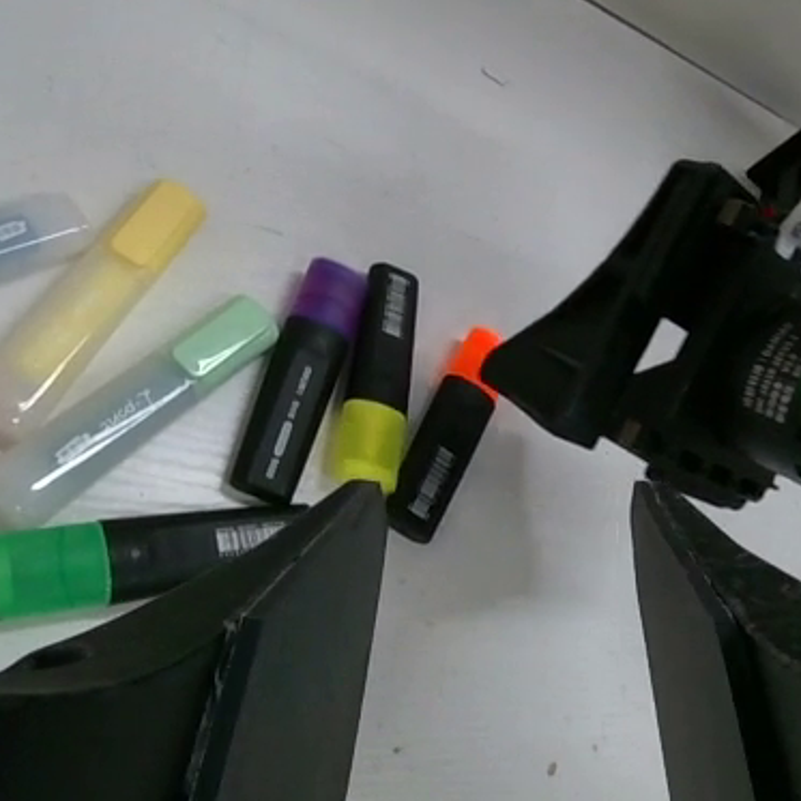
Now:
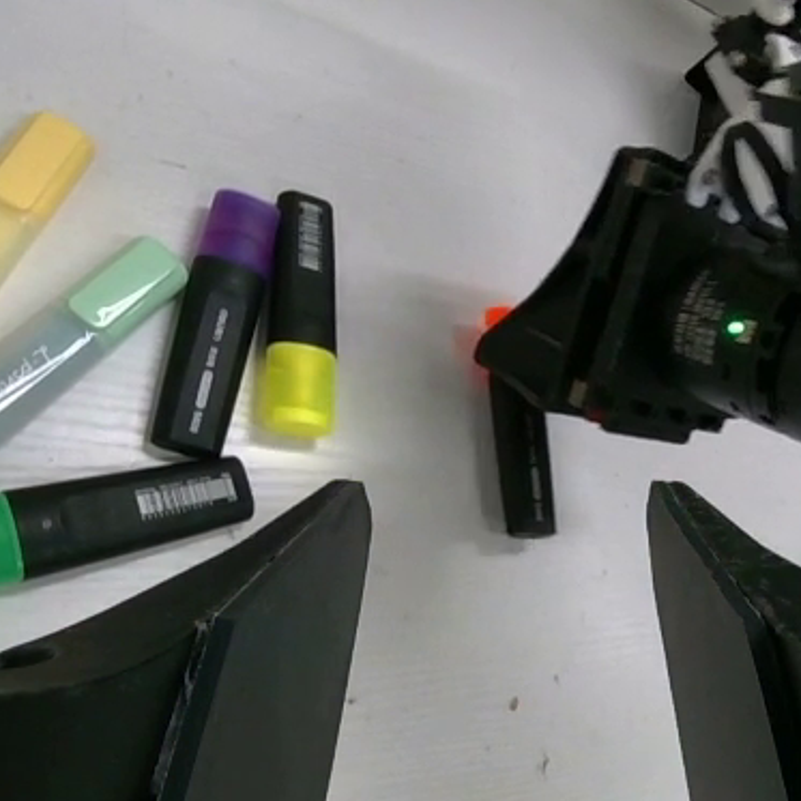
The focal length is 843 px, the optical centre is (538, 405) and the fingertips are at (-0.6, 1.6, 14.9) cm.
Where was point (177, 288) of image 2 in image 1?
[268, 345]
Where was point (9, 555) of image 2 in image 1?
[100, 579]
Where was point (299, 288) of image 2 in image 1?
[380, 352]
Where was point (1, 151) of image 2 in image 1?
[125, 212]
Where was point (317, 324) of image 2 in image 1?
[392, 385]
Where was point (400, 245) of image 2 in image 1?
[473, 318]
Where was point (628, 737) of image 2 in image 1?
out of view
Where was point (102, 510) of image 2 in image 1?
[184, 544]
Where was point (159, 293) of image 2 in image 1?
[252, 348]
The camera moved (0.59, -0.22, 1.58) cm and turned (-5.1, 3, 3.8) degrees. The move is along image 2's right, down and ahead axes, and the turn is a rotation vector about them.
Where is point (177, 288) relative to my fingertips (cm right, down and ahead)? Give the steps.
Match in image 1: (268, 345)
Lens distortion: small, but the parallax is too slight for a reliable depth
Estimated depth ≈ 30.1 cm
Right of the camera = (x − centre x) × depth / focal length = (177 − 538) × 30.1 / 843 = -12.9 cm
Down from the camera = (y − centre y) × depth / focal length = (288 − 405) × 30.1 / 843 = -4.2 cm
Offset = (right, down, depth) − fingertips = (-12.9, -4.2, 30.1) − (-0.6, 1.6, 14.9) = (-12.3, -5.8, 15.2) cm
Between the fingers? no
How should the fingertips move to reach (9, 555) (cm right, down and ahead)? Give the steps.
Match in image 1: (100, 579)
Lens distortion: small
Corrected for the turn = (100, 579) rotated by (5.1, -3, -3.8) degrees = (60, 536)
Disparity in x = 60 − 9 = 51 px
Pixels from centre = 60 − 538 = -478 px
Depth = (focal length × move right − pixels from centre × move ahead) / disparity = (843 × 0.59 − (-478) × 1.58) / 51 = (497.37 − (-755.24)) / 51 = 1252.61 / 51 = 24.6 cm
Right of the camera ≈ -15.7 cm
Down from the camera ≈ 4.4 cm
Offset = (right, down, depth) − fingertips = (-15.7, 4.4, 24.6) − (-0.6, 1.6, 14.9) = (-15.1, 2.8, 9.7) cm
Between the fingers? no
